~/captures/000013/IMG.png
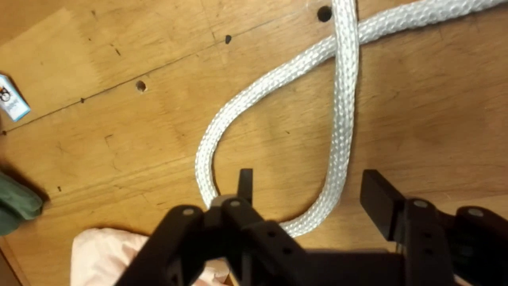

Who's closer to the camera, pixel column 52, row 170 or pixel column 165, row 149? pixel column 165, row 149
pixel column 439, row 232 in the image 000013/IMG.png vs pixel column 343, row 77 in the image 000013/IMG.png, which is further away pixel column 343, row 77 in the image 000013/IMG.png
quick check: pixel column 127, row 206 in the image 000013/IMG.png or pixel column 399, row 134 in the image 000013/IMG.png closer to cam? pixel column 399, row 134 in the image 000013/IMG.png
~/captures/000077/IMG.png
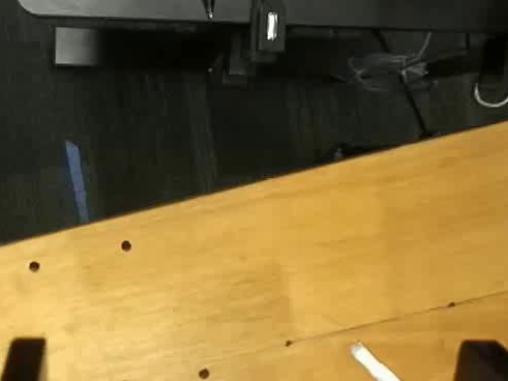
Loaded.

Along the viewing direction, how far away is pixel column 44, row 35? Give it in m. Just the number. 1.518
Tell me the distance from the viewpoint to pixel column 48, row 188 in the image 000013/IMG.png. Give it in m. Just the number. 0.337
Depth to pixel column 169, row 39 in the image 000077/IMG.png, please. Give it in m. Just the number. 1.501
